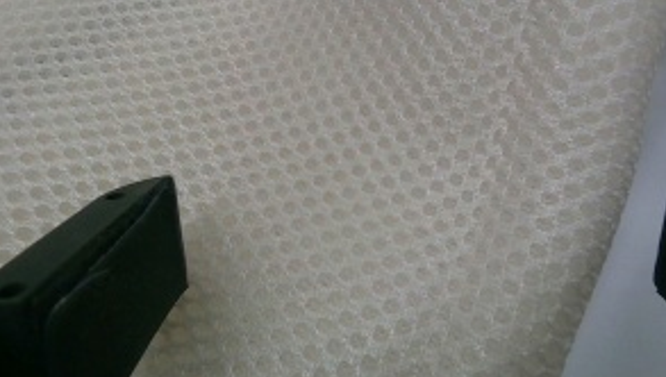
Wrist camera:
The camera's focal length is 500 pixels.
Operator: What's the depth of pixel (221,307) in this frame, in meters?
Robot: Around 0.113 meters
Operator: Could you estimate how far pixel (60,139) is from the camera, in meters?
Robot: Around 0.148 meters
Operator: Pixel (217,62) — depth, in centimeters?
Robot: Around 15.8 centimeters
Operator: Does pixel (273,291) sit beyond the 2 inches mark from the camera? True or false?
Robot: True
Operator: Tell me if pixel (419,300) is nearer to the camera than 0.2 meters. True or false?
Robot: True
